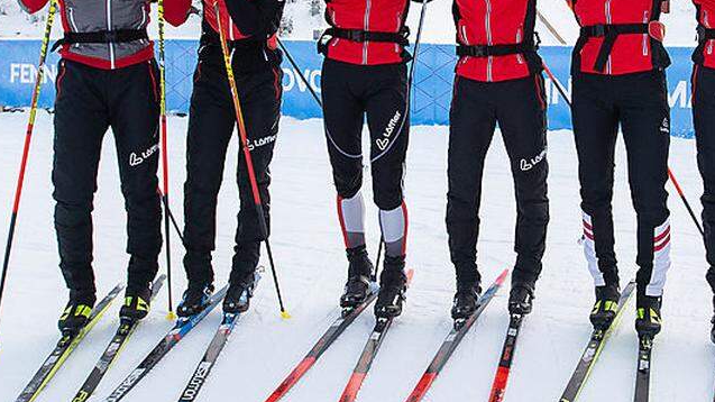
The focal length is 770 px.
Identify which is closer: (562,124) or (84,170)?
(84,170)

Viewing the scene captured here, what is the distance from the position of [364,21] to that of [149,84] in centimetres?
110

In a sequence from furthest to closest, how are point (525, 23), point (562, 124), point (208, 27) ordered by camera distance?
point (562, 124)
point (208, 27)
point (525, 23)

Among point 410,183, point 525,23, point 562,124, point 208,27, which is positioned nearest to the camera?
point 525,23

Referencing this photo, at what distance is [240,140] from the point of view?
158 inches

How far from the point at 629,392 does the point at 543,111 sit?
1.34 metres

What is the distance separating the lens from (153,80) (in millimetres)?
3934

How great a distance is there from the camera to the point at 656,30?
10.7 ft

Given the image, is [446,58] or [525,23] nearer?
[525,23]

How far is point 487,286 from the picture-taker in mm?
4385

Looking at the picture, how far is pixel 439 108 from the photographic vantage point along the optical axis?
10.9 m

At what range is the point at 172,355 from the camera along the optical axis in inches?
147

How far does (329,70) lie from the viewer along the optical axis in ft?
12.6

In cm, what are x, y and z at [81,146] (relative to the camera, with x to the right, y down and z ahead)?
(-130, -27, 386)

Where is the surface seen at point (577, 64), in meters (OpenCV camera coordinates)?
(1.04, -0.64, 3.49)

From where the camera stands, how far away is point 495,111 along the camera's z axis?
360 cm

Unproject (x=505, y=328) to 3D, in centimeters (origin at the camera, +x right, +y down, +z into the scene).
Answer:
(72, 62, 373)

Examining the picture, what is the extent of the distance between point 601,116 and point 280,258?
2468mm

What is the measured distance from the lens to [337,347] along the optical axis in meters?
3.69

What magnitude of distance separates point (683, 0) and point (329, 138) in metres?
39.9

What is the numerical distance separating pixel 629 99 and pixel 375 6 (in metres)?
1.31

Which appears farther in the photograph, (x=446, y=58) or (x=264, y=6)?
(x=446, y=58)

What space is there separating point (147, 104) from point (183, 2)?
57 cm
